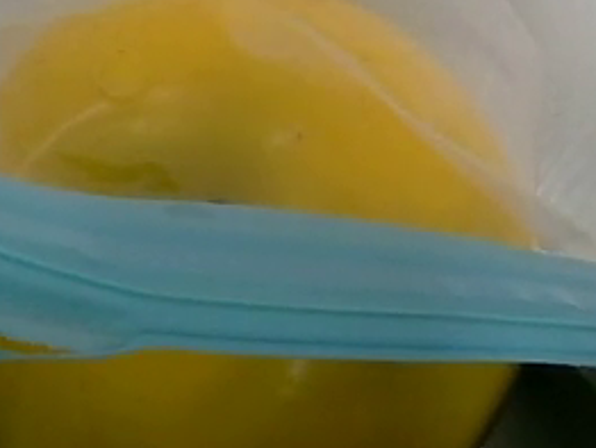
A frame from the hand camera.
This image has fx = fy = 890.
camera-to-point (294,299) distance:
3.6 inches.
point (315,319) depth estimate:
3.7 inches.
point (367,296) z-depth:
3.7 inches.
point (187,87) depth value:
4.0 inches.
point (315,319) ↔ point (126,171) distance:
1.1 inches.
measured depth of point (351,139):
4.0 inches.
